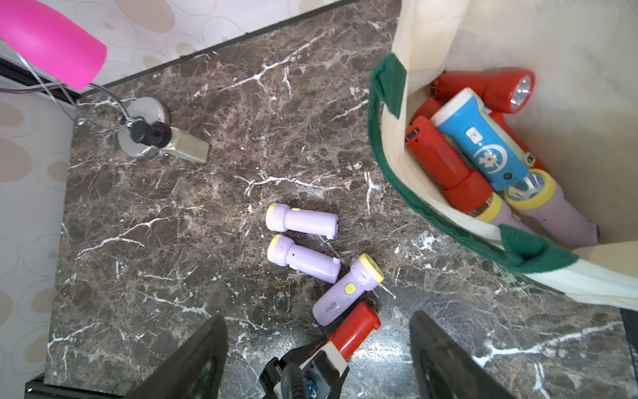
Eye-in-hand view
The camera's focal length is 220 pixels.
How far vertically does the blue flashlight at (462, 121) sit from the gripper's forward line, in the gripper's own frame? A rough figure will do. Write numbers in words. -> Five centimetres up
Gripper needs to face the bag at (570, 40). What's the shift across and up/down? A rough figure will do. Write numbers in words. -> Twenty-five centimetres to the right and twelve centimetres up
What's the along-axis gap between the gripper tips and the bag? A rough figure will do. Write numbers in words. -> Twenty-one centimetres
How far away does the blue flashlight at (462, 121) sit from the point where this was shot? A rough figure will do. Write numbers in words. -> Twenty-six centimetres
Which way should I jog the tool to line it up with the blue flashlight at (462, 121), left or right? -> Right
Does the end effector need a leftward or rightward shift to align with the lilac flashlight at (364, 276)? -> Right
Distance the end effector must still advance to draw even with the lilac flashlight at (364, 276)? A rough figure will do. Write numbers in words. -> Eighteen centimetres
